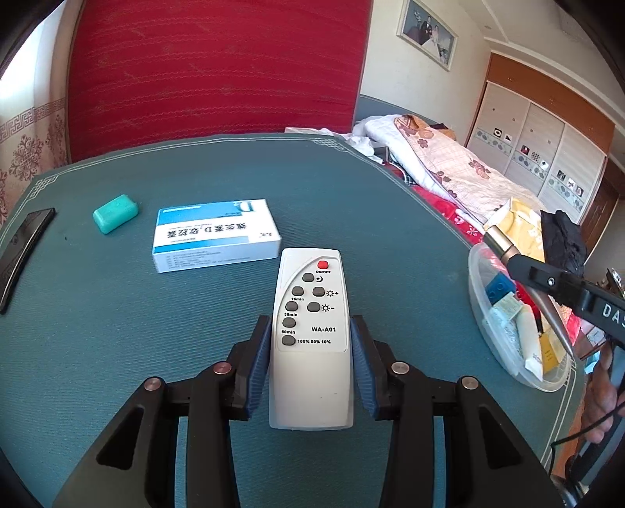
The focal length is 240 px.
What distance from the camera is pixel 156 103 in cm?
73.6

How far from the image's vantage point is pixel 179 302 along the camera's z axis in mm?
165

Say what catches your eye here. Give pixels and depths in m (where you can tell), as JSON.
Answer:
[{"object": "white remote control", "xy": [313, 344], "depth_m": 0.101}, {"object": "blue-and-white medicine box", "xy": [215, 235], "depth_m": 0.192}, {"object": "bed", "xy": [449, 168], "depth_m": 1.250}, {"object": "black phone", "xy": [24, 250]}, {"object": "green soap-like block", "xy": [115, 213], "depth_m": 0.196}, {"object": "teal table", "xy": [352, 203], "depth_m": 0.328}]

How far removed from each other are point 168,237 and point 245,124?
3.777 ft

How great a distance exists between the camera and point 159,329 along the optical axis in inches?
5.71

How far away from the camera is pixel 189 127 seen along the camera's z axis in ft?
2.97

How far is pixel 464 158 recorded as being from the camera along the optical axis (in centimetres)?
128.3

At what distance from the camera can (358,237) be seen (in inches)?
10.75

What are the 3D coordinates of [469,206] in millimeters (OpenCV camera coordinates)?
(926, -319, 1117)

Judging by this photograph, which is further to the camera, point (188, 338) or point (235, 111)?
point (235, 111)

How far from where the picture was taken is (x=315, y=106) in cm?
124.5

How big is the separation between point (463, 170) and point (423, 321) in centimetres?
152.1

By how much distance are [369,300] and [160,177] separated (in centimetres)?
32.0

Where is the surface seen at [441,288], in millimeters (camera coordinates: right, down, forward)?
(150, 30, 237)

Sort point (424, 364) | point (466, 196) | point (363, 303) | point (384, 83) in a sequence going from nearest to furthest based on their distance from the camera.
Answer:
point (424, 364) < point (363, 303) < point (466, 196) < point (384, 83)

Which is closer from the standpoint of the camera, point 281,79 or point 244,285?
point 244,285

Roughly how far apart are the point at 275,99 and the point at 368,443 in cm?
139.9

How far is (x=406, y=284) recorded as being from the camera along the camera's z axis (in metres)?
0.23
